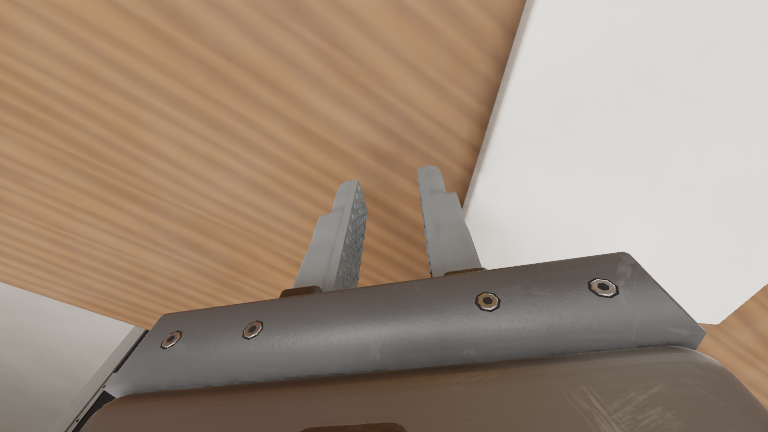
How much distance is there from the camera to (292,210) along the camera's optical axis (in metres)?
0.197

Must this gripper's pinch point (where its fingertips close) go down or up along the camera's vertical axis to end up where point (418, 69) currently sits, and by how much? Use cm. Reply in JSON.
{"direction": "up", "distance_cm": 6.0}

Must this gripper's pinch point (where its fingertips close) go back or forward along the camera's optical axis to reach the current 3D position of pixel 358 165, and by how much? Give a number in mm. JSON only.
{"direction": "forward", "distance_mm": 25}

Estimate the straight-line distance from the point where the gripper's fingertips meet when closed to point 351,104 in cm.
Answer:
5.1

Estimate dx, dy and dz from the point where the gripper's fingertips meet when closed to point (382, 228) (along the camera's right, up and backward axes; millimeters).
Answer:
(-5, -22, -51)

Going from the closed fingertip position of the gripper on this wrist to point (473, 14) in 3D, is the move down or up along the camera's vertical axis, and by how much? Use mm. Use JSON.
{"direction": "up", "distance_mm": 78}

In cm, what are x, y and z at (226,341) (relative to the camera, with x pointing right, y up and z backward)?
(-3.4, -2.7, -6.4)

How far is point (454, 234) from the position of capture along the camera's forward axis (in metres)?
0.096

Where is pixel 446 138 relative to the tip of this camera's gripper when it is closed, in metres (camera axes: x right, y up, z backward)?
(0.032, 0.030, -0.014)

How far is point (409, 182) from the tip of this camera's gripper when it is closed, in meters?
0.034

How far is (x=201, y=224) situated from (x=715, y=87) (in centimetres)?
29.5

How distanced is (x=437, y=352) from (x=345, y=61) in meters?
0.141

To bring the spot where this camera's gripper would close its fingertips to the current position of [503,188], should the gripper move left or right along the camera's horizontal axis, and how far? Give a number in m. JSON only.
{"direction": "right", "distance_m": 0.064}

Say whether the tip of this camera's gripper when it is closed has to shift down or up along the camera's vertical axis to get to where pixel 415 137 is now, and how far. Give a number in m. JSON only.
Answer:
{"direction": "up", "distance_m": 0.031}

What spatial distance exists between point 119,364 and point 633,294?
892 mm

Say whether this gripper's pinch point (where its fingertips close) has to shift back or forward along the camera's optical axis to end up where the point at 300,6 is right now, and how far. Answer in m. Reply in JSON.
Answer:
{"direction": "back", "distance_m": 0.018}

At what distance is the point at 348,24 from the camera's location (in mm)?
137

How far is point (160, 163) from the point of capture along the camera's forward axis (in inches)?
7.10

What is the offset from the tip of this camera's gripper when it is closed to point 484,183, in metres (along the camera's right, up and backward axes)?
(0.053, 0.005, -0.014)

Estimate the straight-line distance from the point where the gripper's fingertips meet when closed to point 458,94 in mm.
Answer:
61
